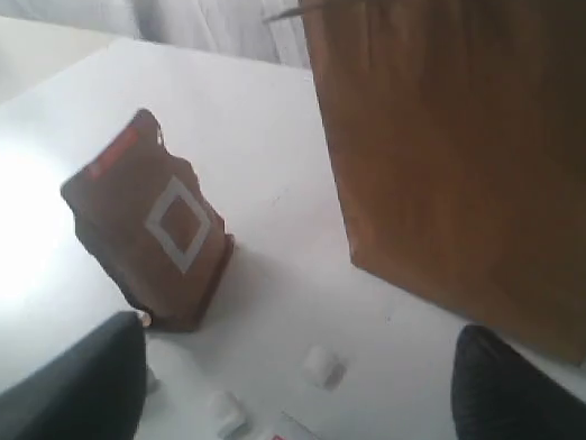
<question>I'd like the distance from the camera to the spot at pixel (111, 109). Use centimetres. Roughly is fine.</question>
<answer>~103 centimetres.</answer>
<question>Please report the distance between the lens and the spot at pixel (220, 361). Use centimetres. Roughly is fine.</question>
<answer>~50 centimetres.</answer>
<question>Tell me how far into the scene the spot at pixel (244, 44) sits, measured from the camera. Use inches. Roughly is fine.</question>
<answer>~44 inches.</answer>
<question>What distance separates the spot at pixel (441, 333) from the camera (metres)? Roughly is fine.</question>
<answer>~0.47 metres.</answer>
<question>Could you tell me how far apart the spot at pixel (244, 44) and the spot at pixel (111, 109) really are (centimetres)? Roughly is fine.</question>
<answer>~29 centimetres.</answer>
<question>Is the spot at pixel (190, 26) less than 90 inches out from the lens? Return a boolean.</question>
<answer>True</answer>
